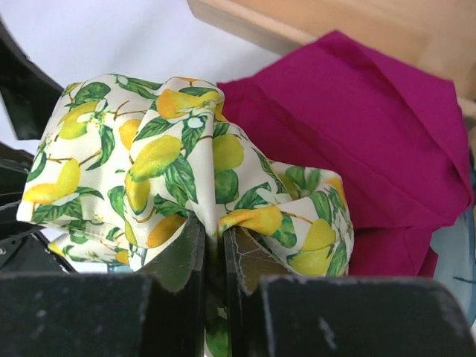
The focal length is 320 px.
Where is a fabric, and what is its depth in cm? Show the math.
Pixel: (340, 111)
Opposite edges: (299, 50), (439, 227)
Apparent size = sqrt((439 - 299)^2 + (227 - 50)^2) = 226 px
Physical size ≈ 21.0 cm
Depth = focal length * physical size / apparent size = 320 * 21.0 / 226 = 29.7 cm
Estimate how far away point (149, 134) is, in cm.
13.5
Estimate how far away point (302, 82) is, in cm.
30.9
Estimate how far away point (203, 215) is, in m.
0.117
